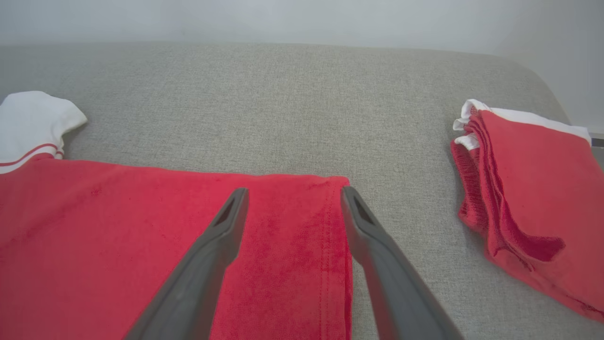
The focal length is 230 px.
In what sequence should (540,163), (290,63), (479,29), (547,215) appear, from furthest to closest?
(479,29) > (290,63) > (540,163) > (547,215)

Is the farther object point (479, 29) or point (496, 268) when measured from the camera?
point (479, 29)

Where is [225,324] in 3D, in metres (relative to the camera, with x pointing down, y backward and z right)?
(0.097, -0.158, -0.053)

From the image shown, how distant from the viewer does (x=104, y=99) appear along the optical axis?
0.250m

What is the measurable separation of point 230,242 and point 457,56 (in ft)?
1.292

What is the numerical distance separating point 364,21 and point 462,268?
0.423 metres

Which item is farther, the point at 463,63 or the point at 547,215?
the point at 463,63

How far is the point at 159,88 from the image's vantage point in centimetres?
25.9

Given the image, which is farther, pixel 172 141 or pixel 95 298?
pixel 172 141

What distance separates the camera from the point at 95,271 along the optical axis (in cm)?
17.1

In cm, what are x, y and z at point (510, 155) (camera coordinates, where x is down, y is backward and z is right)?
(-2.5, -17.7, 16.7)

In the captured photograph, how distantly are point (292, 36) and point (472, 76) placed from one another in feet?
1.030

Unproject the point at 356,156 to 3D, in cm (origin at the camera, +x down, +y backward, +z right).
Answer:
(-2.8, -21.8, 5.2)

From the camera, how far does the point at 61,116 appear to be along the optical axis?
236mm

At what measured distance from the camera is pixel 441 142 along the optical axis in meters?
0.230

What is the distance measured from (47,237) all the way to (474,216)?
349 mm

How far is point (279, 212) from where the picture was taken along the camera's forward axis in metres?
0.191

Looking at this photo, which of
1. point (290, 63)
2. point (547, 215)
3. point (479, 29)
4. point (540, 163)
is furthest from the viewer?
point (479, 29)

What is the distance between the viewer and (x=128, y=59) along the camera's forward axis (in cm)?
29.0

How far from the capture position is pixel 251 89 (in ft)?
0.850

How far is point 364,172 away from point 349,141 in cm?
3.5

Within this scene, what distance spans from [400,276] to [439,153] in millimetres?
200

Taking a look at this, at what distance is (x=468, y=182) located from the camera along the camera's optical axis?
194 mm
